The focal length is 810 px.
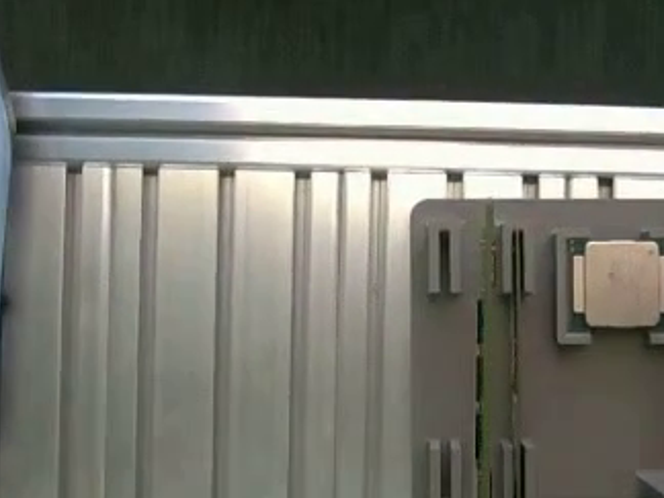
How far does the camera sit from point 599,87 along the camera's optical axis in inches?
49.50

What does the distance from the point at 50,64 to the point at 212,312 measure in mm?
1032

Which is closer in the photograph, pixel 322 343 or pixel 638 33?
pixel 322 343

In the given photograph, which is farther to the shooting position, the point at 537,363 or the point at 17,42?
the point at 17,42

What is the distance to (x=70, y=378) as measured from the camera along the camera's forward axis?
0.43m

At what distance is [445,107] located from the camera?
0.43 meters

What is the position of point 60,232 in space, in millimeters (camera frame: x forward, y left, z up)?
(441, 139, 7)

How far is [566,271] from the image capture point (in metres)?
0.40

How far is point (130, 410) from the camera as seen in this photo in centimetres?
42.9

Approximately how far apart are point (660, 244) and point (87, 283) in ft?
0.97

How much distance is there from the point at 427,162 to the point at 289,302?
102 mm

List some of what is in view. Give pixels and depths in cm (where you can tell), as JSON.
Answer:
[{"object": "ram", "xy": [488, 408]}, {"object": "processor", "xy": [626, 285], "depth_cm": 38.9}, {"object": "holder", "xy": [607, 451], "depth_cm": 39.4}]

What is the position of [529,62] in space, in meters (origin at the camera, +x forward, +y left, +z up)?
(1.272, -0.313, 0.294)

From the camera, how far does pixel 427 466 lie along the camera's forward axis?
0.40 meters

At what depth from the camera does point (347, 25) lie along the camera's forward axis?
1.30 m

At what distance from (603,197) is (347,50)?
0.93 m

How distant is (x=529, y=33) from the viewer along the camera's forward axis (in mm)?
1276
